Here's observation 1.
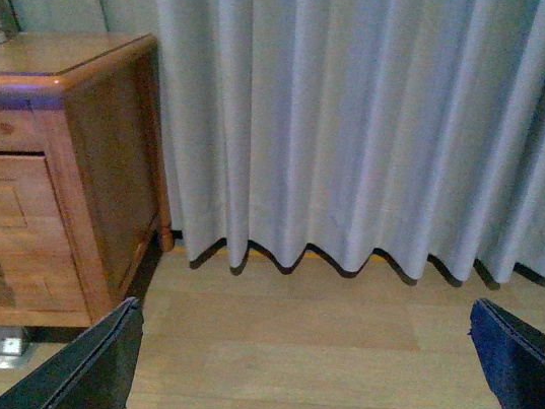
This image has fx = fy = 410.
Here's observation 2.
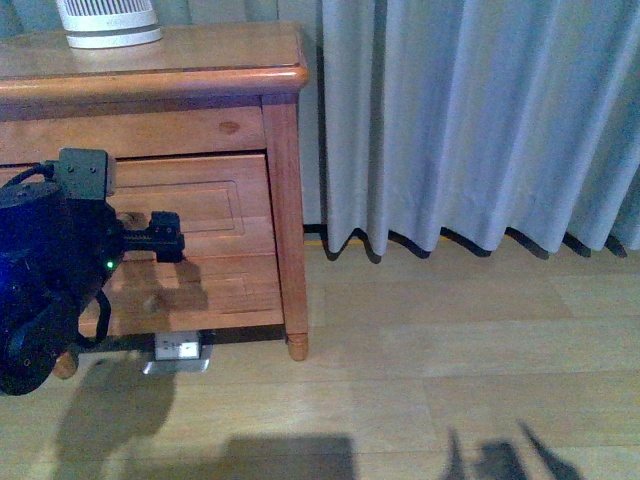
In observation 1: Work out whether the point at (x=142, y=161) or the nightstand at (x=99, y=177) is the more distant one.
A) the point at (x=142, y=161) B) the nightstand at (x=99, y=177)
A)
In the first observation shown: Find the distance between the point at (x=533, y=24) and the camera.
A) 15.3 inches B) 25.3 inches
B)
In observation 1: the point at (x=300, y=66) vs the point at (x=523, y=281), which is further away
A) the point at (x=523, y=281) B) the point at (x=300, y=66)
A)
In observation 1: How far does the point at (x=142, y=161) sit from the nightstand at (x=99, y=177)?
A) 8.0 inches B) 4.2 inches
A)
